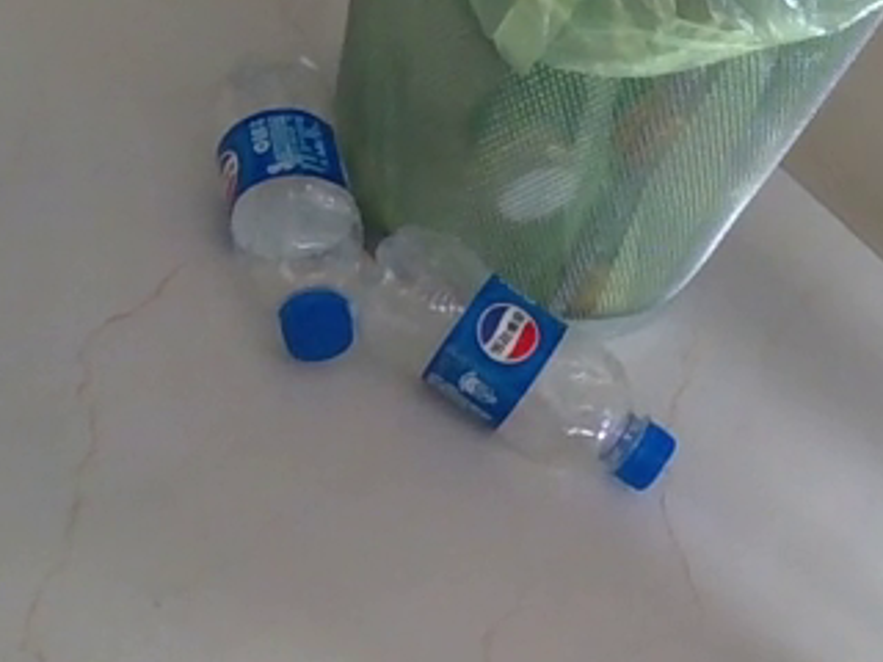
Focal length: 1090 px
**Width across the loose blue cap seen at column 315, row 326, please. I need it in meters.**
0.03 meters.

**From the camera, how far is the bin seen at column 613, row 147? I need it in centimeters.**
45 centimeters.

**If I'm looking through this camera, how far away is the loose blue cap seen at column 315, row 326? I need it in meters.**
0.46 meters.

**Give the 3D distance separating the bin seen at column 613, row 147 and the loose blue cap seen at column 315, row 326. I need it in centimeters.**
15 centimeters.

